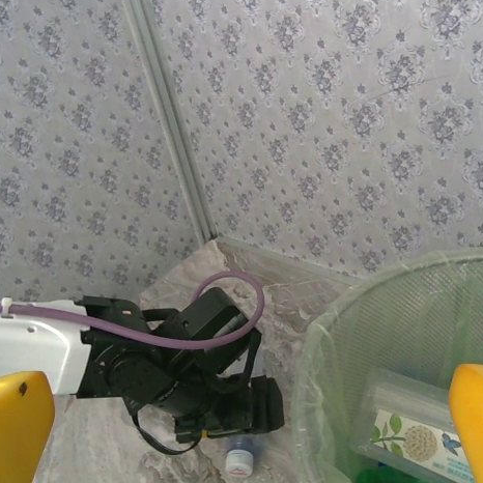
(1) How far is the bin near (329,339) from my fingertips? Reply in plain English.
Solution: About 7.9 inches.
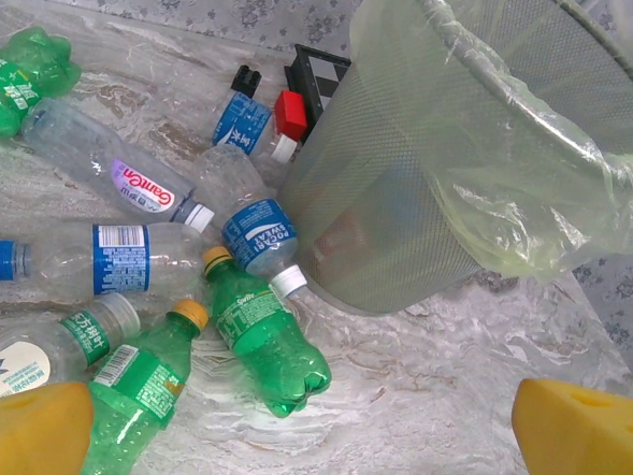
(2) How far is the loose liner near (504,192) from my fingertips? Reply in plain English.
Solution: About 8.5 inches.
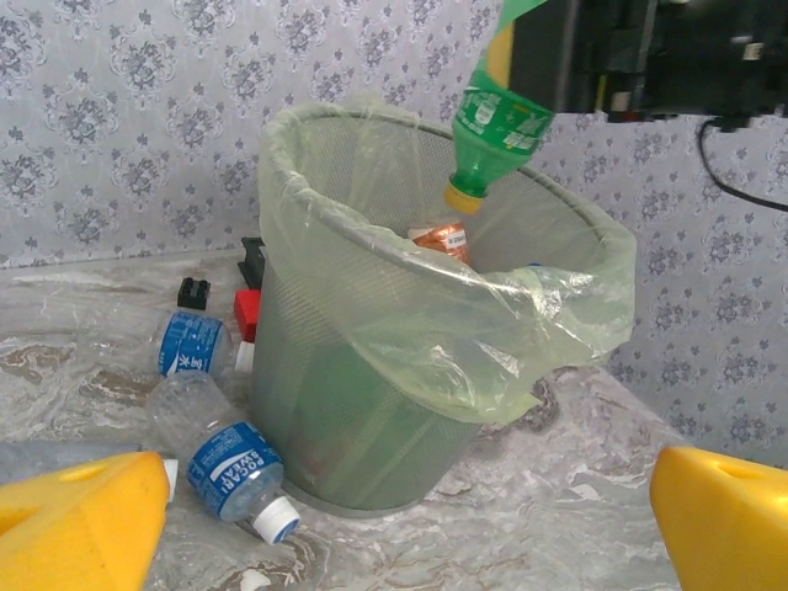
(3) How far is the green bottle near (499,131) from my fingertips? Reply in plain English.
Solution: About 10.3 inches.
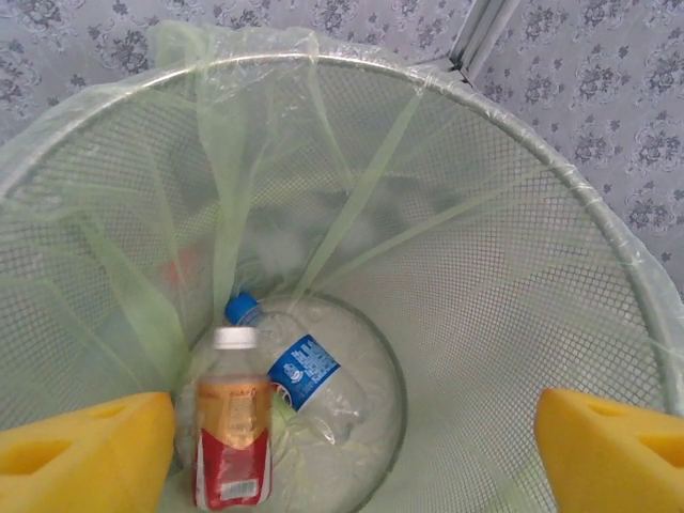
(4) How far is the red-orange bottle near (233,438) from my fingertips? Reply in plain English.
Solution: About 9.2 inches.
